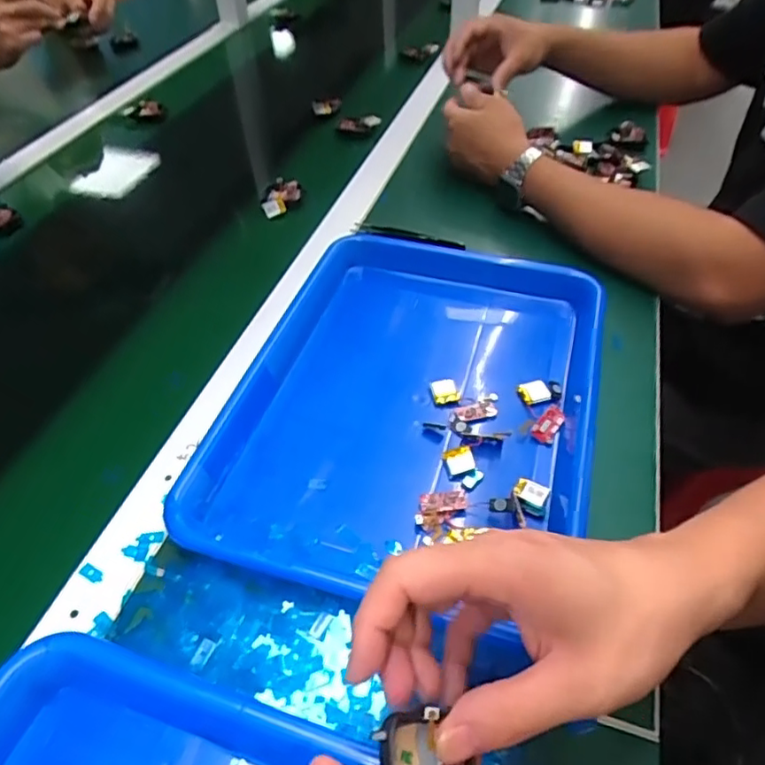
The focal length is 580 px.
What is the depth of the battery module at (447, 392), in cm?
44.5
